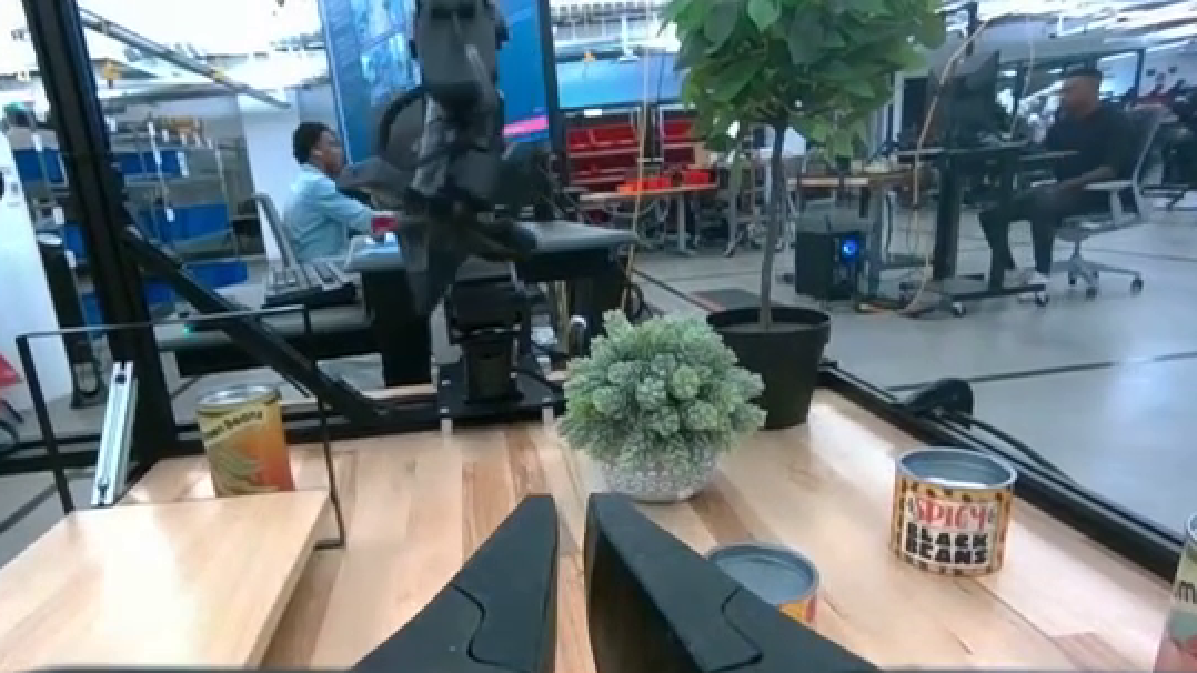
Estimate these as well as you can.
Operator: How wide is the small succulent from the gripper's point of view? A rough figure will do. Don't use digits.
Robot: five inches
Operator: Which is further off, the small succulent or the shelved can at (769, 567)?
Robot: the small succulent
